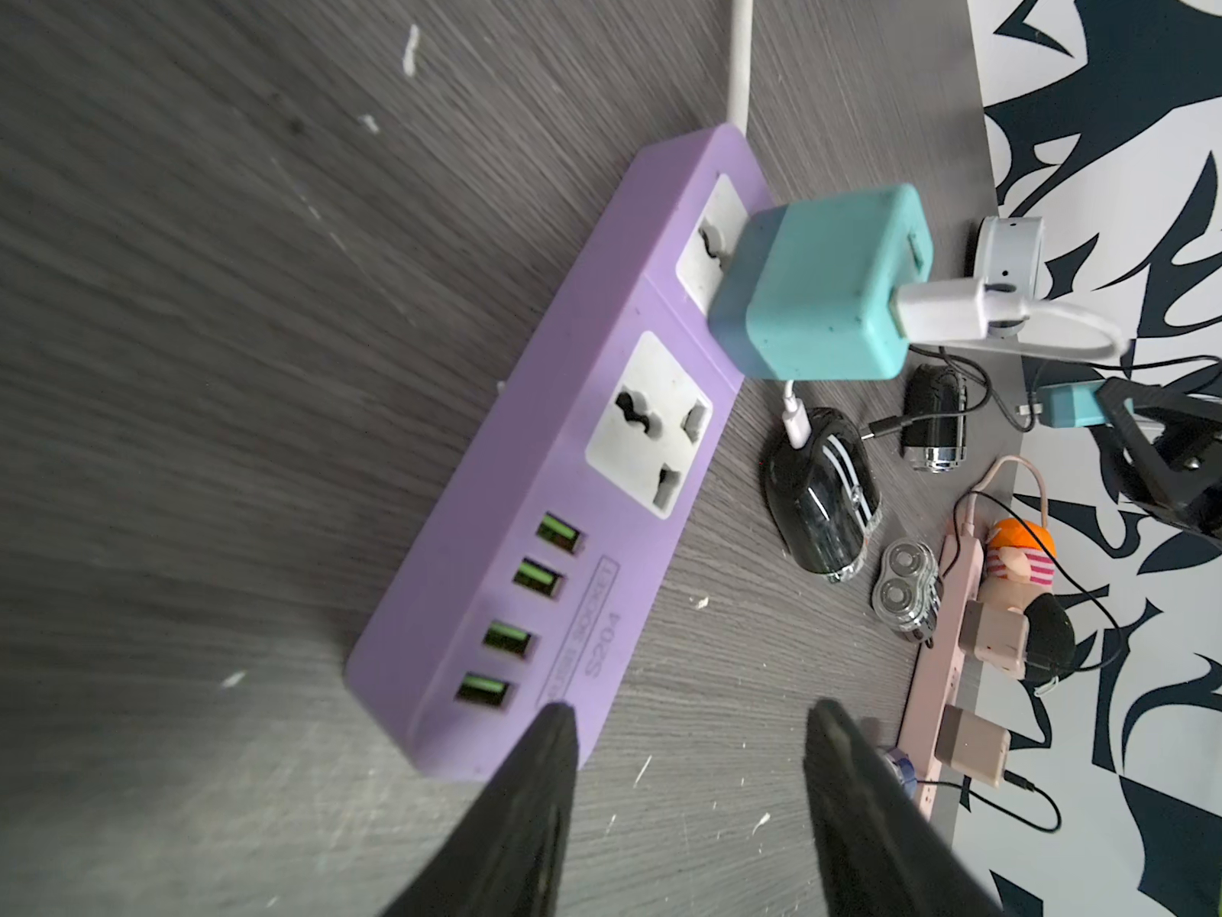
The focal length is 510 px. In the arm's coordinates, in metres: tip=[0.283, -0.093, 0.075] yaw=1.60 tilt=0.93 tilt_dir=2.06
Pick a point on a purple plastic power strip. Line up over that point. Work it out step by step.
Purple plastic power strip: pixel (524, 475)
Spot straight below the gripper: (581, 675)
Error right in the picture ≈ -0.010 m
Error up in the picture ≈ 0.042 m
Picture right, in the arm's axes = (cos(yaw), sin(yaw)) = (cos(1.60), sin(1.60)) = (-0.029, 1.000)
Picture up, in the arm's axes = (-sin(yaw), cos(yaw)) = (-1.000, -0.029)
Move = error right × picture right + error up × picture up = -0.010 × (-0.029, 1.000) + 0.042 × (-1.000, -0.029) = (-0.042, -0.011) m
Goal = tip + move = (0.283, -0.093) + (-0.042, -0.011) = (0.241, -0.104) m
Length of the move = √((-0.042)² + (-0.011)²) = 0.043 m
Lined up already (within 0.02 m)? 0.043 ≥ 0.02, so no
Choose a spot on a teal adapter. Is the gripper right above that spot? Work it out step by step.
Teal adapter: pixel (824, 259)
Spot straight below the gripper: (581, 675)
Error right in the picture ≈ 0.048 m
Error up in the picture ≈ 0.087 m
Picture right, in the arm's axes = (cos(yaw), sin(yaw)) = (cos(1.60), sin(1.60)) = (-0.029, 1.000)
Picture up, in the arm's axes = (-sin(yaw), cos(yaw)) = (-1.000, -0.029)
Move = error right × picture right + error up × picture up = 0.048 × (-0.029, 1.000) + 0.087 × (-1.000, -0.029) = (-0.088, 0.045) m
Goal = tip + move = (0.283, -0.093) + (-0.088, 0.045) = (0.195, -0.048) m
Length of the move = √((-0.088)² + 0.045²) = 0.099 m
Lined up (within 0.02 m)? 0.099 ≥ 0.02, so no
